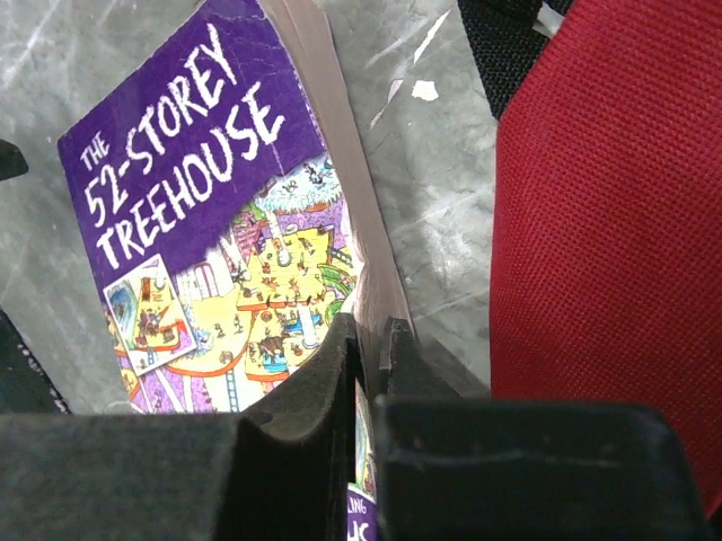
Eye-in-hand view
In camera coordinates, the red student bag at (658, 225) has a depth of 8.5 cm.
Along the camera's viewing axis, the purple book at (216, 191) is 16.6 cm out.
In this image, the depth of the surface at (42, 277) is roughly 28.2 cm.
Depth comparison of the surface at (104, 356) and the surface at (276, 59): the farther is the surface at (104, 356).
The nearer to the camera, of the surface at (114, 65) and the surface at (68, 464), is the surface at (68, 464).
Looking through the camera, the surface at (183, 289) is about 18.5 cm away.
